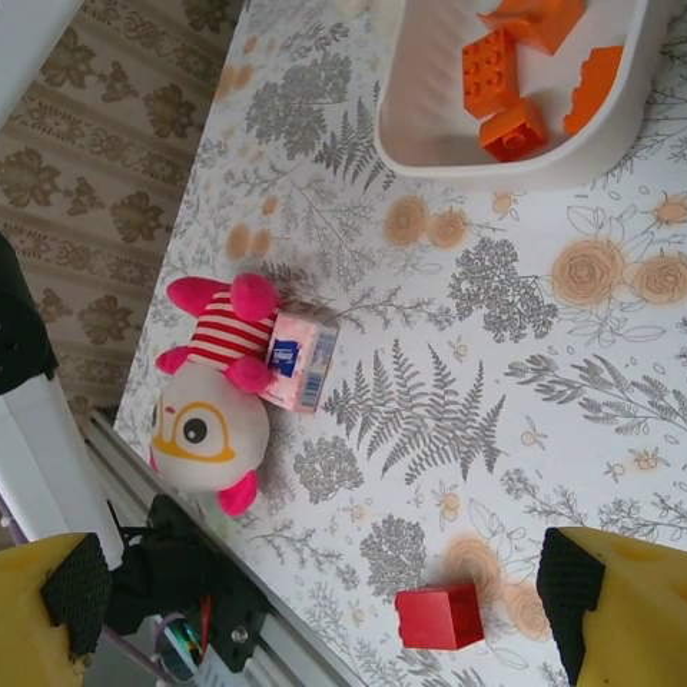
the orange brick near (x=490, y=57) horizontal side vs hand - right
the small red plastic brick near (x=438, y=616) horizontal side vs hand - right
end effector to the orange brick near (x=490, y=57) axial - 34.9 centimeters
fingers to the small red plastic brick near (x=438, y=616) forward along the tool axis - 15.6 centimeters
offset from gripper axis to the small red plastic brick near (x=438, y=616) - 7.0 centimeters to the right, then 20.9 centimeters down
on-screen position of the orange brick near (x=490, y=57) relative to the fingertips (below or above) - above
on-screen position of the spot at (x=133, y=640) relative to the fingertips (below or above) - below
